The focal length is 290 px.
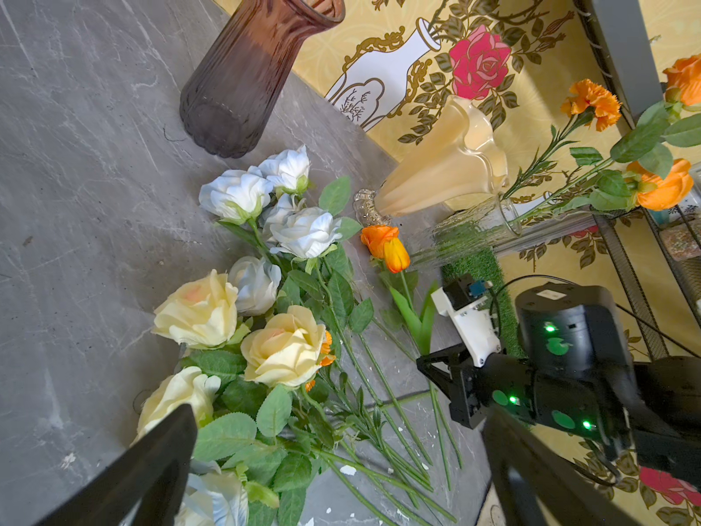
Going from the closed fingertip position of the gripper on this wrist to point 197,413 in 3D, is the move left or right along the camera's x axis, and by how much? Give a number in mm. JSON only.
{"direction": "left", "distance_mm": 117}

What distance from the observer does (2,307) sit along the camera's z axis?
213 millimetres

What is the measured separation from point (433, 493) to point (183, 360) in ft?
1.403

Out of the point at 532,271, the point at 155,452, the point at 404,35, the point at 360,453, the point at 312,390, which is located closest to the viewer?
the point at 155,452

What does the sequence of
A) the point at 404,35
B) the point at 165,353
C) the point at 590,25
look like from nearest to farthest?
the point at 165,353 → the point at 590,25 → the point at 404,35

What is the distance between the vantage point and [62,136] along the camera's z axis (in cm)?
26.9

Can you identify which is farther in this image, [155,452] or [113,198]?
[113,198]

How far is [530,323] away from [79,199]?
0.434m

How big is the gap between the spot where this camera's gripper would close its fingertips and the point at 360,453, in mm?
354

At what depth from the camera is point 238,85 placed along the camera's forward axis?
1.007ft

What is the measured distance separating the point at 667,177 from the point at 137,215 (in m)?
0.683

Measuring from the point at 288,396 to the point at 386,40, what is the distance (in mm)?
571

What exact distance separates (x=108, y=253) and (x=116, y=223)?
0.031m

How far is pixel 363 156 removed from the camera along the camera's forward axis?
24.89 inches

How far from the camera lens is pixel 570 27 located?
1.647 ft

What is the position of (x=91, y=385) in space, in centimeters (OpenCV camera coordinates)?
(-21.7, 9.5, 23.5)

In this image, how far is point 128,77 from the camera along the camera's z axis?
329mm

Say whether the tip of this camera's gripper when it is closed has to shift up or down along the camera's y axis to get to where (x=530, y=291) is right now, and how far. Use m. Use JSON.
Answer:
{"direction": "up", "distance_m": 0.022}

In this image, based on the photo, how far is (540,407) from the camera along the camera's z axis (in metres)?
0.289

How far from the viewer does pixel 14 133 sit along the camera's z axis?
9.65 inches

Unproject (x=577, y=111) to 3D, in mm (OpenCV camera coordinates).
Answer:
(324, -203, 434)

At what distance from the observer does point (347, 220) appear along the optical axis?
0.416 metres

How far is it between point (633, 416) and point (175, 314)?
36.4 centimetres

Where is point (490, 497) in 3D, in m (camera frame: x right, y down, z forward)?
(0.246, 0.390, 0.546)

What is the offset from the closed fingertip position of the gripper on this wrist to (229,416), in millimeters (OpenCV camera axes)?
(-93, 69, 140)

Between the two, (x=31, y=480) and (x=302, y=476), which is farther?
(x=302, y=476)

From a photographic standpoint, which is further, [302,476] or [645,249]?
[645,249]
